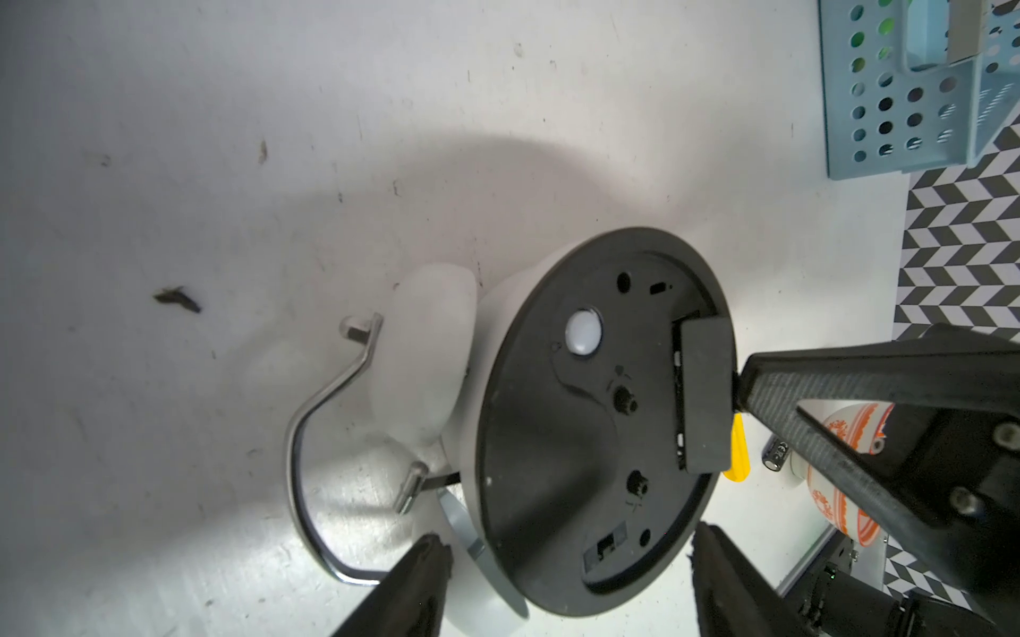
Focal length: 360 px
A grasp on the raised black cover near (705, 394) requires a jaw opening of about 18mm.
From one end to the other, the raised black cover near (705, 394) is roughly 54mm.
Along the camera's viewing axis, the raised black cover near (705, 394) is 129mm out.
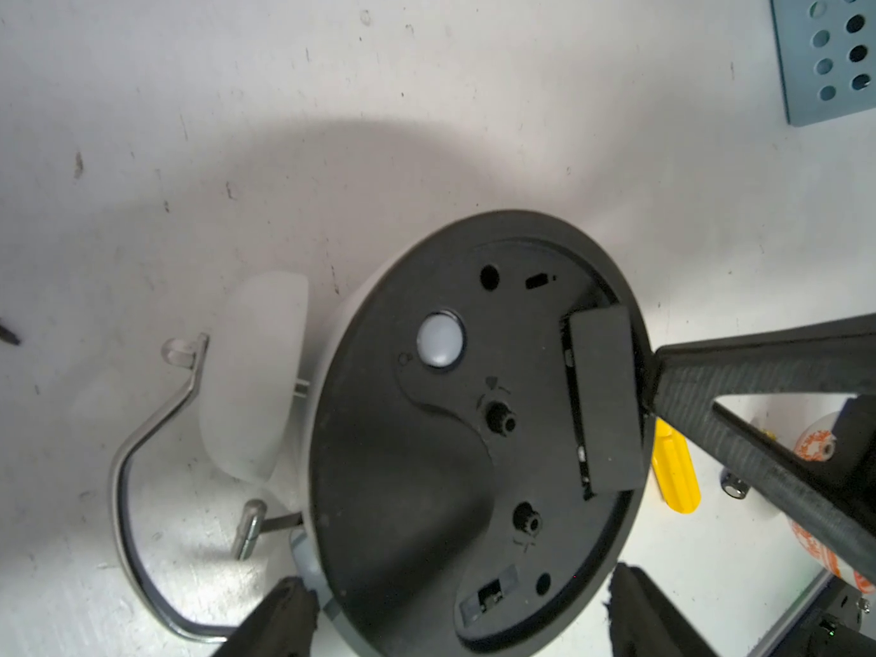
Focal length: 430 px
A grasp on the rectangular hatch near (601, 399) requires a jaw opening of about 18mm.
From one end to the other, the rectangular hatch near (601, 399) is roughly 54mm.
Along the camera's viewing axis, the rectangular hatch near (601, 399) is 130mm out.
